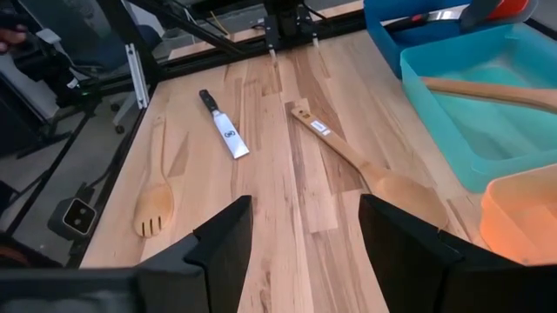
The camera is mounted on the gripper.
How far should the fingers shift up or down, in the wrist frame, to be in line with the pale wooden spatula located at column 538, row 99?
0.5 cm up
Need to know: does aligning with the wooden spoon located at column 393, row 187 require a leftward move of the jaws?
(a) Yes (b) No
(b) No
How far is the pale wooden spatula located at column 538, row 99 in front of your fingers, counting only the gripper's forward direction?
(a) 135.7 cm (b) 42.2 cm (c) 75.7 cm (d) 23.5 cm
(d) 23.5 cm
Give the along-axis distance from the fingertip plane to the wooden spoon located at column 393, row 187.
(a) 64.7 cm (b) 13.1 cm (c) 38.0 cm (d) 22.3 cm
(d) 22.3 cm
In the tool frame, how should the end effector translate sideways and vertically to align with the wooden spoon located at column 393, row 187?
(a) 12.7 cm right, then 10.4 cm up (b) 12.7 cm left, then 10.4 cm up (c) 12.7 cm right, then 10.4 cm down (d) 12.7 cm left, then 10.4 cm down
(c) 12.7 cm right, then 10.4 cm down
